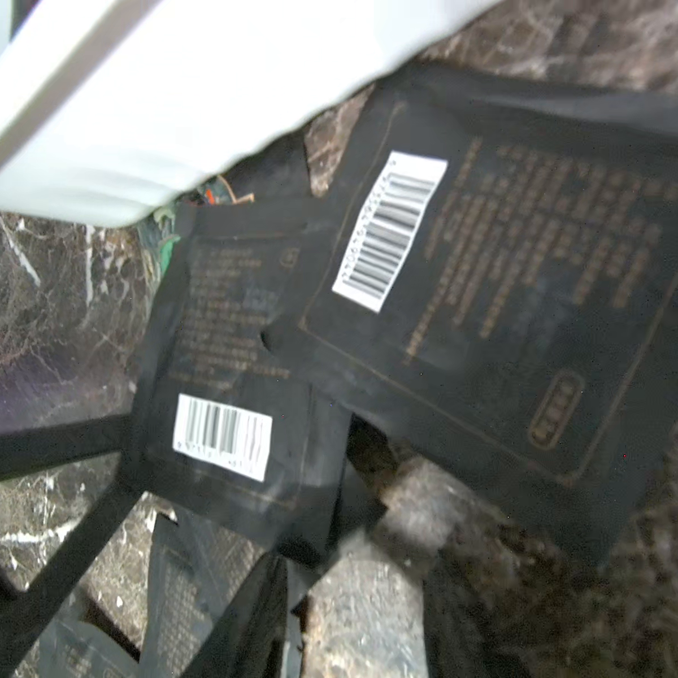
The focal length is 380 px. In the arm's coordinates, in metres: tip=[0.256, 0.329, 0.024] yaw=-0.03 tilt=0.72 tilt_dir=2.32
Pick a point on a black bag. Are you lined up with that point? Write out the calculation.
Black bag: pixel (561, 222)
Spot straight below the gripper: (373, 546)
Gap right in the image ≈ 0.046 m
Gap up in the image ≈ 0.074 m
Image right, in the arm's axes = (cos(yaw), sin(yaw)) = (cos(-0.03), sin(-0.03)) = (1.000, -0.030)
Image up, in the arm's axes = (-sin(yaw), cos(yaw)) = (0.030, 1.000)
Move = gap right × image right + gap up × image up = 0.046 × (1.000, -0.030) + 0.074 × (0.030, 1.000) = (0.048, 0.073) m
Goal = tip + move = (0.256, 0.329) + (0.048, 0.073) = (0.304, 0.402) m
Distance to move = √(0.048² + 0.073²) = 0.087 m
Lined up (within 0.02 m)? 0.087 ≥ 0.02, so no
